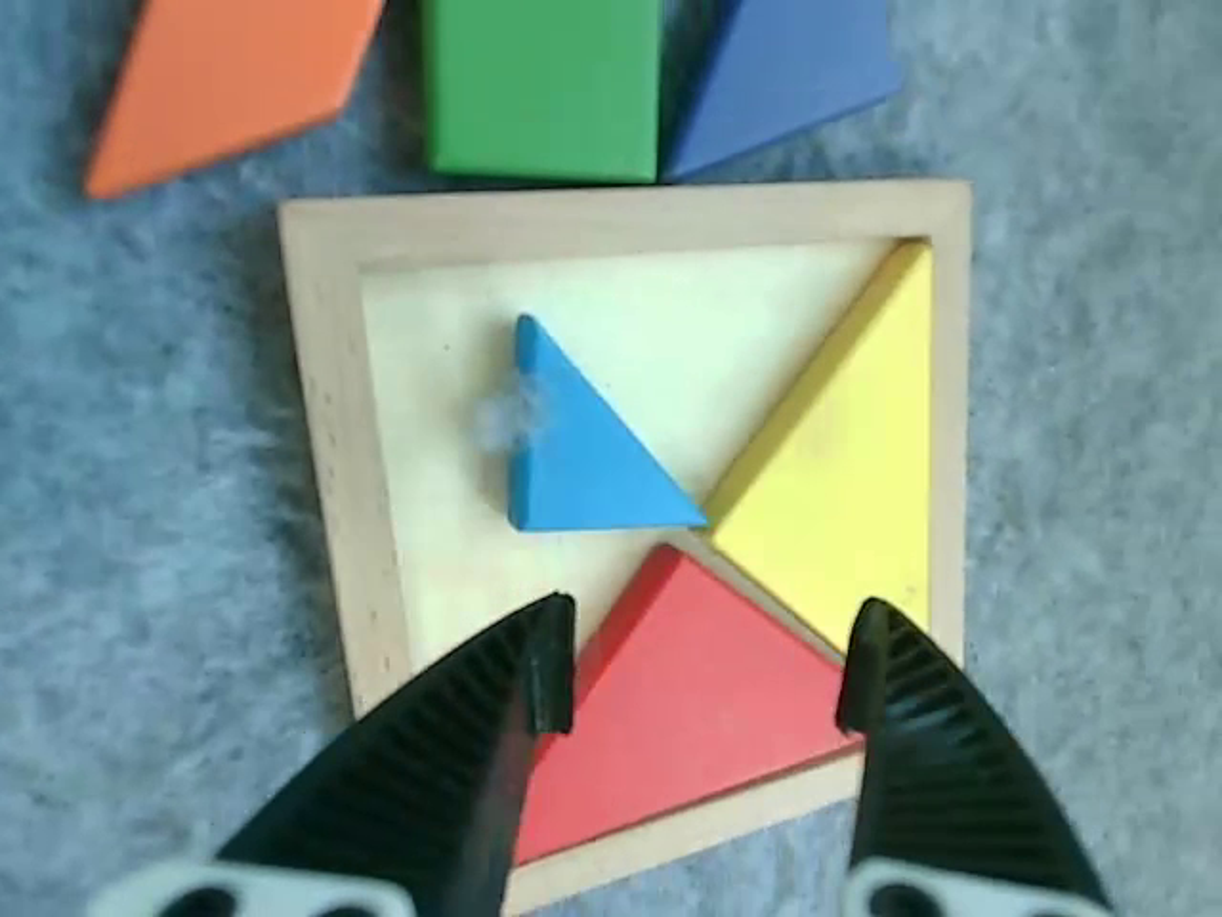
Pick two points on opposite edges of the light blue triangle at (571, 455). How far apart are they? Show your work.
Physical span ≈ 2.2 cm
Edges: (510, 509), (617, 416)
Span in the image = √((617 - 510)² + (509 - 416)²) = 142 px
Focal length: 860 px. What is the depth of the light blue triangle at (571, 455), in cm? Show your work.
Depth = focal length × physical span / span in the image = 860 × 2.2 / 142 = 13.3 cm
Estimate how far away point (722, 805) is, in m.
0.162
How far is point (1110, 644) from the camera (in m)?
0.216
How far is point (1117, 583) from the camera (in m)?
0.212
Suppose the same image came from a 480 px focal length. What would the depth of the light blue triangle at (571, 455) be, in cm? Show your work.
Depth = focal length × physical span / span in the image = 480 × 2.2 / 142 = 7.4 cm
